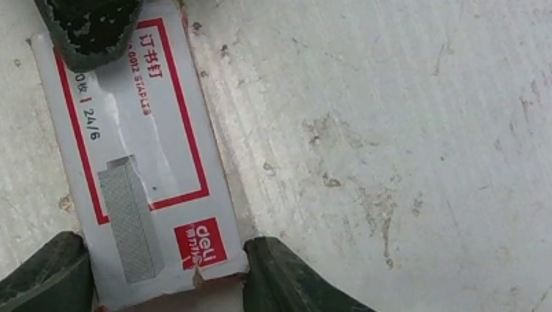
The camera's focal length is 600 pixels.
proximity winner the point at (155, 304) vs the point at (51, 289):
the point at (51, 289)
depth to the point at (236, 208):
6.0 inches
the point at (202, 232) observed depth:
5.3 inches
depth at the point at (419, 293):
6.2 inches
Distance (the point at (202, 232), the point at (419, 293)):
2.4 inches
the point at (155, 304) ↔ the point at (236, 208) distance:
1.3 inches
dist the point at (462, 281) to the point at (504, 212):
0.8 inches
